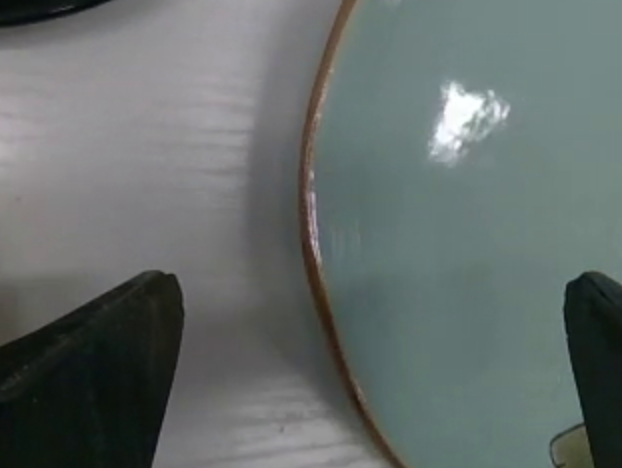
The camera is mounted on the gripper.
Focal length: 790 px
> What is the Euclidean distance between the spot at (461,427) and the spot at (43,419), in centimeters? Number only.
11.9
> What is the Euclidean distance between the spot at (11,229) and the spot at (371,389), in centimeters? Number only.
8.4
> What is the Euclidean distance between the spot at (189,83) and the spot at (227,213), in centimeters? Number only.
3.0
